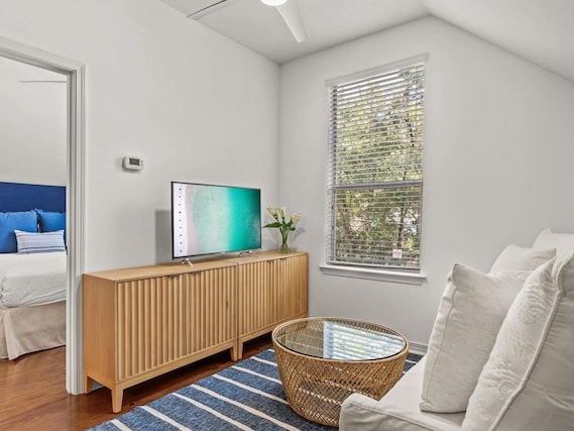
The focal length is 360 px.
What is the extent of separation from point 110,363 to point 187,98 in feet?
6.86

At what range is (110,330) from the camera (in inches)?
83.7

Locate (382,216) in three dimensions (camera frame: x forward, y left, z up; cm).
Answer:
(336, -88, -1)

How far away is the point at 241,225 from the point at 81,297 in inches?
54.4

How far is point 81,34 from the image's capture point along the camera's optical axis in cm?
232

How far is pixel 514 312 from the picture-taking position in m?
0.90

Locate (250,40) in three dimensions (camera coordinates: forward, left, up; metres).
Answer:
(3.47, 0.35, 1.68)

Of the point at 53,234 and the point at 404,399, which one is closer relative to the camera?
the point at 404,399

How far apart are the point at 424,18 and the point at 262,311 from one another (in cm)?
284

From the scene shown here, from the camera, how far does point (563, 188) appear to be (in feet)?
8.37

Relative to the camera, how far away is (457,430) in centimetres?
89

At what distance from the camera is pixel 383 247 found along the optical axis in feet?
11.0

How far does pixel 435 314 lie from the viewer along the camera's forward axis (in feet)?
9.93

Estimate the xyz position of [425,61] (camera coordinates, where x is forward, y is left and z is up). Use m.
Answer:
(3.09, -1.16, 1.30)

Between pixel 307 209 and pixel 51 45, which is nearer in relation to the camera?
pixel 51 45

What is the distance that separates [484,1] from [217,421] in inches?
111

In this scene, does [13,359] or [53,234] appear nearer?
[13,359]

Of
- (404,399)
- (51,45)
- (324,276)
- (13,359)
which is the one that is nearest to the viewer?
(404,399)

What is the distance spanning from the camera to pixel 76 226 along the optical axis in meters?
2.32

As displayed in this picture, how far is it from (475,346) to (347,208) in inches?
101

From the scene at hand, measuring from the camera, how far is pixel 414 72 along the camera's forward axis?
318cm

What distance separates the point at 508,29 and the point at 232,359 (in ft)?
9.89

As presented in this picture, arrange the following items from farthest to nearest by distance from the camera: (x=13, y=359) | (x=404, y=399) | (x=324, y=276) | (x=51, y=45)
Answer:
(x=324, y=276) > (x=13, y=359) > (x=51, y=45) > (x=404, y=399)
